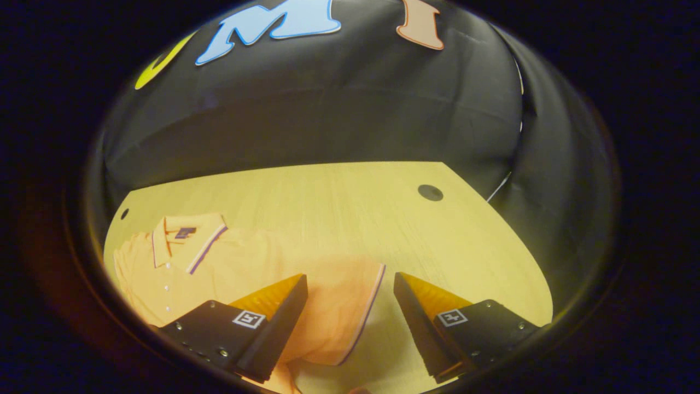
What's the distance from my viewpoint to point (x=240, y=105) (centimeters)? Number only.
24.9
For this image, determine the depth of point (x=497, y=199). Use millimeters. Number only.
423
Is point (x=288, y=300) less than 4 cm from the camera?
No.
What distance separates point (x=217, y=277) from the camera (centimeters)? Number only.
14.1
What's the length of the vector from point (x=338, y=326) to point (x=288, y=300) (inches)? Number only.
3.2
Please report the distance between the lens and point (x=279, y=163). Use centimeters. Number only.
36.5
